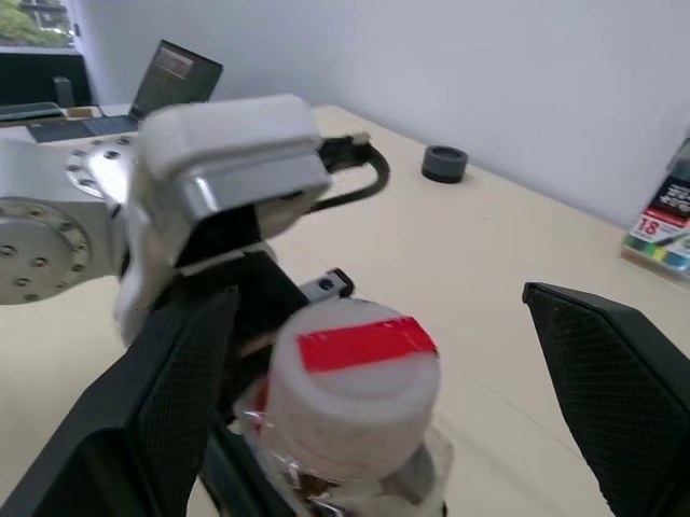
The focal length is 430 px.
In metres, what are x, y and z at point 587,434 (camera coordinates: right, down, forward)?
(0.046, 0.033, 0.078)

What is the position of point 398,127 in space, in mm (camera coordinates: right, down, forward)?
(108, -247, 803)

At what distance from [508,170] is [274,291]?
2.011 feet

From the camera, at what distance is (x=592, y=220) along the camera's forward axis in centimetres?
57.9

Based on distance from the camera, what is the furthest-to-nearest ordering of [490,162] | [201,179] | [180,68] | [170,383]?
[180,68] > [490,162] > [201,179] > [170,383]

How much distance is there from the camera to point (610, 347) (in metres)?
0.072

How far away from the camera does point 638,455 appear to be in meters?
0.066

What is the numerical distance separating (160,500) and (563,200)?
0.673m

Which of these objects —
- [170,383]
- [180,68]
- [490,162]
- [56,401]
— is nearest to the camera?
[170,383]

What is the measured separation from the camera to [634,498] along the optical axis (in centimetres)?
6.6

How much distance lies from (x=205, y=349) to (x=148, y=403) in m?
0.020

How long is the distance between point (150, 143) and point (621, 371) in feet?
0.346

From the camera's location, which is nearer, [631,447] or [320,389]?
[631,447]

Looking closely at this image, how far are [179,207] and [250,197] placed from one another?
0.017 meters

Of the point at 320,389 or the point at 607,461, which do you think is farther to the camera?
the point at 320,389

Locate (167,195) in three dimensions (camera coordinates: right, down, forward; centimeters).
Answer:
(-4.2, -1.5, 10.1)

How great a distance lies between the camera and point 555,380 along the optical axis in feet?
0.299

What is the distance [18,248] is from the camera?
0.556 feet

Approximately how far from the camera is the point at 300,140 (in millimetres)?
110

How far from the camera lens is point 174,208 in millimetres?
102

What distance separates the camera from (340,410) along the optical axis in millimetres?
95

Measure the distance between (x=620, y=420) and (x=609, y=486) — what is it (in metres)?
0.012

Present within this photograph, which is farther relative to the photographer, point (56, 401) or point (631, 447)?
point (56, 401)
